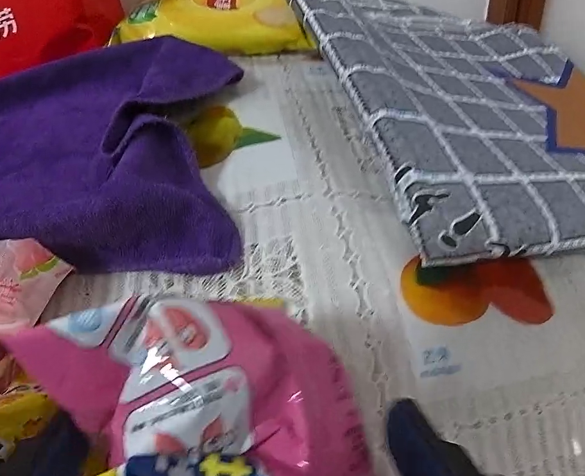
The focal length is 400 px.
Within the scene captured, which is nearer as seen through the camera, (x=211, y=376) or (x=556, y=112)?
(x=211, y=376)

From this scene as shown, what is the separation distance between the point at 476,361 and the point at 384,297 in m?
0.047

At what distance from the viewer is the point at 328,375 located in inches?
3.64

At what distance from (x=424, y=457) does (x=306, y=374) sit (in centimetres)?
3.5

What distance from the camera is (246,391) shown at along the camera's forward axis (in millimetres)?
76

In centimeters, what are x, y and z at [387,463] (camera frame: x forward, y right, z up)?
(11.7, 3.5, -7.5)

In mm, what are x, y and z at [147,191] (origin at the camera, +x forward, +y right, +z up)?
(158, -60, 21)

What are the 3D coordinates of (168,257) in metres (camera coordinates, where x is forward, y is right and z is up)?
(0.167, -0.054, -0.008)

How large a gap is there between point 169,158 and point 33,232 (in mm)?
73

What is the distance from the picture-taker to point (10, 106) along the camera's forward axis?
0.927ft

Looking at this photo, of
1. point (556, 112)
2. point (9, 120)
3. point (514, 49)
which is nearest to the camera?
point (556, 112)

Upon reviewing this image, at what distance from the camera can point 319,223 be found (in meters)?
0.187

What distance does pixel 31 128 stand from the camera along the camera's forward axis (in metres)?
0.260

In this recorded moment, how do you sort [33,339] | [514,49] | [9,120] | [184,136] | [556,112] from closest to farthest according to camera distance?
[33,339] → [184,136] → [556,112] → [9,120] → [514,49]

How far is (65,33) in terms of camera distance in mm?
264

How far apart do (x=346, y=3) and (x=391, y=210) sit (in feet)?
0.705

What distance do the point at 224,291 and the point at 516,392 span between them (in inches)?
5.11

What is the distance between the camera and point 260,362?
80mm

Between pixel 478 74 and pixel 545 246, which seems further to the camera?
pixel 478 74

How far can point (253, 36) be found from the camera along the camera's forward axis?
30.8 cm

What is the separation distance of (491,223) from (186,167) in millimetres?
145

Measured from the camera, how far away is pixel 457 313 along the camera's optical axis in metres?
0.155

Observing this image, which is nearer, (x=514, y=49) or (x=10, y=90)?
(x=10, y=90)
